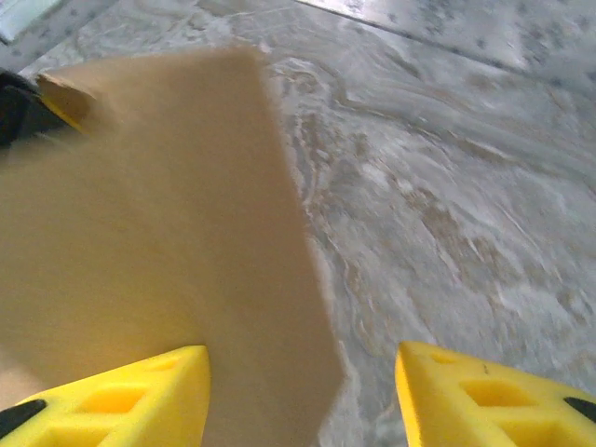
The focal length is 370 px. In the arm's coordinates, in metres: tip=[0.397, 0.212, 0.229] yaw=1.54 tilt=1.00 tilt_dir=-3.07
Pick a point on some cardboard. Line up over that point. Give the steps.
Cardboard: pixel (152, 232)
Where the gripper would land: (346, 417)
Gap right in the image ≈ -0.028 m
Gap up in the image ≈ 0.022 m
Image right, in the arm's axes = (cos(yaw), sin(yaw)) = (cos(1.54), sin(1.54)) = (0.031, 1.000)
Image up, in the arm's axes = (-sin(yaw), cos(yaw)) = (-1.000, 0.031)
Move = gap right * image right + gap up * image up = -0.028 * (0.031, 1.000) + 0.022 * (-1.000, 0.031) = (-0.023, -0.027) m
Goal = tip + move = (0.397, 0.212) + (-0.023, -0.027) = (0.374, 0.185) m
Distance to move = sqrt((-0.023)^2 + (-0.027)^2) = 0.035 m
Already lined up (within 0.02 m)? 0.035 >= 0.02, so no
